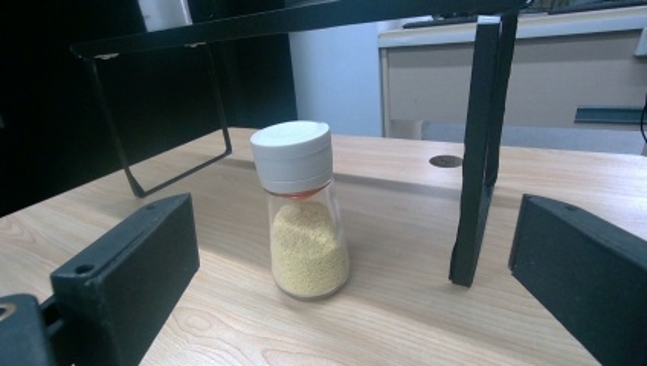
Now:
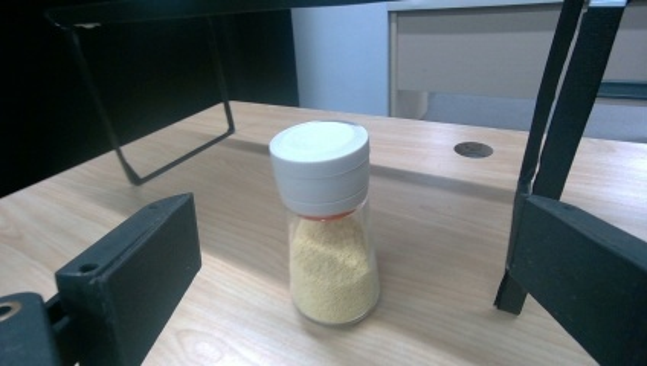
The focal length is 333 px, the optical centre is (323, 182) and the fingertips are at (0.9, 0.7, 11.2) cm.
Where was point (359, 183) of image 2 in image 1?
[323, 165]
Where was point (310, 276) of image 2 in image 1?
[286, 251]
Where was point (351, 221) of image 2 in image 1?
[323, 209]
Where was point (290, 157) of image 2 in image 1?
[266, 144]
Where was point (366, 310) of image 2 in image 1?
[337, 285]
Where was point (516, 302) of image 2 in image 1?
[466, 276]
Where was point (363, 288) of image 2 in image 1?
[332, 262]
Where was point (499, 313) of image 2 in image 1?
[454, 286]
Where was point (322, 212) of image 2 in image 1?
[292, 189]
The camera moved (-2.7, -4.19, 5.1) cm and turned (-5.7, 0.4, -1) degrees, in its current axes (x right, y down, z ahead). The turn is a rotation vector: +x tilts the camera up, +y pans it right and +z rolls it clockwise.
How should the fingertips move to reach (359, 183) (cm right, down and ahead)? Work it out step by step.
In image 1: (323, 165)
Lens distortion: small
Without the rotation = (323, 165) rotated by (5.7, -0.4, 1) degrees = (321, 131)
Disparity in y = 131 - 183 = -52 px
Pixels from centre = 131 - 182 = -51 px
Depth = (focal length * move down - pixels from centre * move ahead) / disparity = (333 * (-4.19) - (-51) * 5.1) / (-52) = (-1395.27 - (-260.1)) / (-52) = -1135.17 / (-52) = 21.8 cm
Right of the camera = (x - centre x) * depth / focal length = (359 - 323) * 21.8 / 333 = 2.4 cm
Down from the camera = (y - centre y) * depth / focal length = (183 - 182) * 21.8 / 333 = 0.1 cm
From the fingertips = (right, down, depth) - fingertips = (2.4, 0.1, 21.8) - (0.9, 0.7, 11.2) = (1.5, -0.6, 10.6) cm
Between the fingers? no
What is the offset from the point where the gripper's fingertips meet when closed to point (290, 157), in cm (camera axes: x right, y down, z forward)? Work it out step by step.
In image 1: (266, 144)
Lens distortion: small
Without the rotation = (266, 144) rotated by (5.7, -0.4, 1) degrees = (264, 109)
Disparity in y = 109 - 157 = -48 px
Pixels from centre = 109 - 182 = -73 px
Depth = (focal length * move down - pixels from centre * move ahead) / disparity = (333 * (-4.19) - (-73) * 5.1) / (-48) = (-1395.27 - (-372.3)) / (-48) = -1022.97 / (-48) = 21.3 cm
Right of the camera = (x - centre x) * depth / focal length = (290 - 323) * 21.3 / 333 = -2.1 cm
Down from the camera = (y - centre y) * depth / focal length = (157 - 182) * 21.3 / 333 = -1.6 cm
From the fingertips = (right, down, depth) - fingertips = (-2.1, -1.6, 21.3) - (0.9, 0.7, 11.2) = (-3.0, -2.3, 10.1) cm
Between the fingers? no
